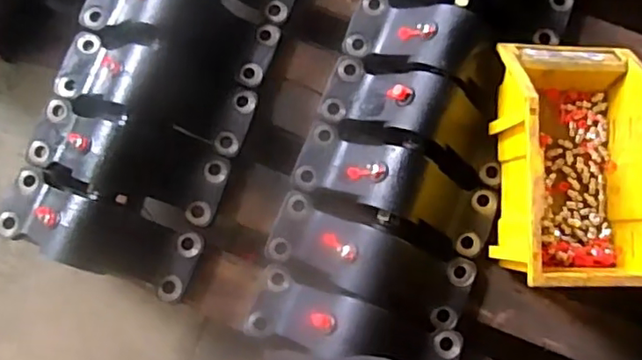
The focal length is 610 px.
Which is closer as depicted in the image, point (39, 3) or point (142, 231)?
point (142, 231)

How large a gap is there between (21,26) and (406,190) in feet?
2.000

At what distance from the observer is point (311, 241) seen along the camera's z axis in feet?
2.160

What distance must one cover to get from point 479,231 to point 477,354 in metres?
0.132

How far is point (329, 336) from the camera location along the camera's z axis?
57.5 centimetres

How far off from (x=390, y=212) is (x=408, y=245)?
0.126ft

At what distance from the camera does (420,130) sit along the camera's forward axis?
62.2cm

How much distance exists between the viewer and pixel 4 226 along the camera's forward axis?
2.197 ft

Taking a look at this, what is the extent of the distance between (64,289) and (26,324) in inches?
2.53

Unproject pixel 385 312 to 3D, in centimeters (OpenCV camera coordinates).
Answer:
(6.4, 13.1, 60.0)

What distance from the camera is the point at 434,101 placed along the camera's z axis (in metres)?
0.620

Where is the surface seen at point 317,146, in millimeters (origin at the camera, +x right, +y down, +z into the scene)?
(-4, -38, 677)

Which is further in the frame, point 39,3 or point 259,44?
point 39,3

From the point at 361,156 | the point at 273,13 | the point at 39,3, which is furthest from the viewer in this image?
the point at 39,3

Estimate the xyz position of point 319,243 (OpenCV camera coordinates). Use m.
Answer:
(-0.001, 0.067, 0.639)

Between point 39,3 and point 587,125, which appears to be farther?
point 39,3

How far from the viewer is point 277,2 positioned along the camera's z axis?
2.314 ft

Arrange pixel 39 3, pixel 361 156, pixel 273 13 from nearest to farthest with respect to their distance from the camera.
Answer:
pixel 361 156 < pixel 273 13 < pixel 39 3

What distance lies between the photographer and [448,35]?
0.627 meters

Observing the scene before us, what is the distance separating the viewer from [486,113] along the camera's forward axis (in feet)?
2.188

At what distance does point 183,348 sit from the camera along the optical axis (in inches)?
31.27

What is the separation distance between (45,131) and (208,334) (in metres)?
0.326

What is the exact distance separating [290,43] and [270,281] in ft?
0.913
